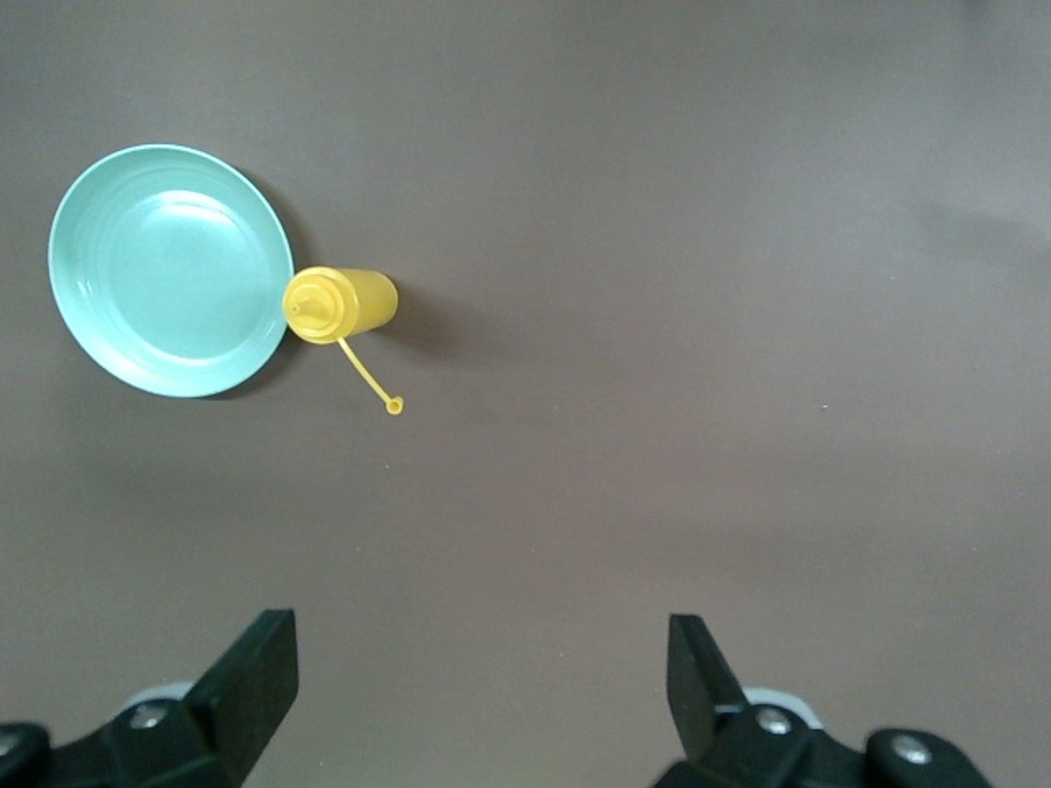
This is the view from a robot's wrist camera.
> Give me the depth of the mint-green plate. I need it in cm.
52.1 cm
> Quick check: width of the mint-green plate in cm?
19.4 cm
